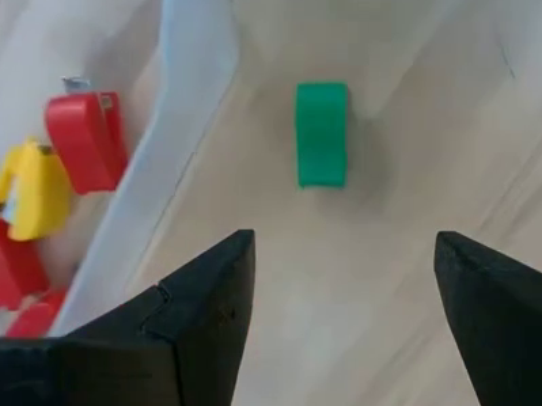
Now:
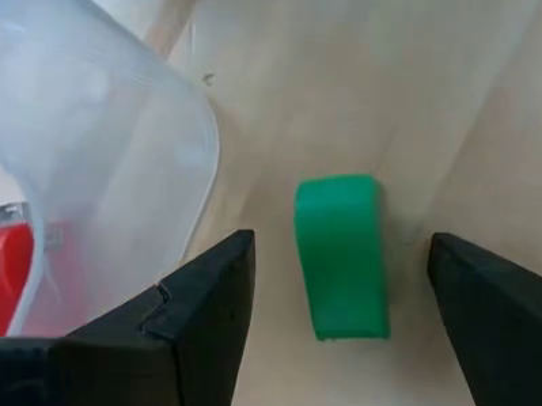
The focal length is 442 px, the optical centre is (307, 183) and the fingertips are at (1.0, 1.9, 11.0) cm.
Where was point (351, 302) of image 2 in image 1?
[327, 163]
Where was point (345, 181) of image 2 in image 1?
[330, 87]
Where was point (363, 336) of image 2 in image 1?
[330, 185]
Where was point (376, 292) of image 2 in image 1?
[342, 160]
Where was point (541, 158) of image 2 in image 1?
[458, 87]
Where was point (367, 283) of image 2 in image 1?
[336, 153]
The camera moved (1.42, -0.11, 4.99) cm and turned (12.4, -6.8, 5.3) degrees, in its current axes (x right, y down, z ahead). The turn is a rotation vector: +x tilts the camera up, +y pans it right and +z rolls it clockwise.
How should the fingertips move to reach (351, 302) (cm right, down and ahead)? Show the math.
Same point in image 1: (327, 163)
Lens distortion: small
Without the rotation = (327, 163) rotated by (-12.4, 6.8, -5.3) degrees = (383, 255)
Parallax in y = 255 - 302 = -47 px
Pixels from centre = 255 - 183 = 72 px
Depth = (focal length × move down - pixels from centre × move ahead) / parallax = (442 × (-0.11) - 72 × 4.99) / (-47) = (-48.62 - 359.28) / (-47) = -407.9 / (-47) = 8.7 cm
Right of the camera = (x - centre x) × depth / focal length = (351 - 307) × 8.7 / 442 = 0.9 cm
Down from the camera = (y - centre y) × depth / focal length = (302 - 183) × 8.7 / 442 = 2.3 cm
Offset = (right, down, depth) - fingertips = (0.9, 2.3, 8.7) - (1.0, 1.9, 11.0) = (-0.1, 0.4, -2.3) cm
Between the fingers? yes
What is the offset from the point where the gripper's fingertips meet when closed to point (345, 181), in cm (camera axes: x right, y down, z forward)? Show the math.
Same point in image 1: (330, 87)
Lens distortion: small
Without the rotation = (330, 87) rotated by (-12.4, 6.8, -5.3) degrees = (378, 179)
Parallax in x = 378 - 345 = 33 px
Pixels from centre = 378 - 307 = 71 px
Depth = (focal length × move right - pixels from centre × move ahead) / parallax = (442 × 1.42 - 71 × 4.99) / 33 = (627.64 - 354.29) / 33 = 273.35 / 33 = 8.3 cm
Right of the camera = (x - centre x) × depth / focal length = (345 - 307) × 8.3 / 442 = 0.7 cm
Down from the camera = (y - centre y) × depth / focal length = (181 - 183) × 8.3 / 442 = 0.0 cm
Offset = (right, down, depth) - fingertips = (0.7, 0.0, 8.3) - (1.0, 1.9, 11.0) = (-0.3, -1.9, -2.7) cm
Between the fingers? no
